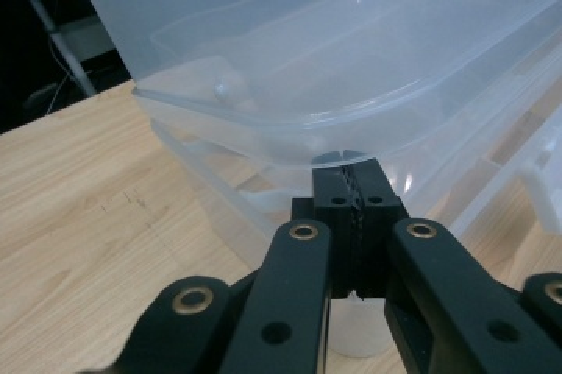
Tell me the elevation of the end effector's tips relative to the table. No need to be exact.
The drop is 0.13 metres.

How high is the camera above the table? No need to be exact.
The camera is at 0.22 metres.

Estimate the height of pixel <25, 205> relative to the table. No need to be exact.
It's 0.00 metres up.

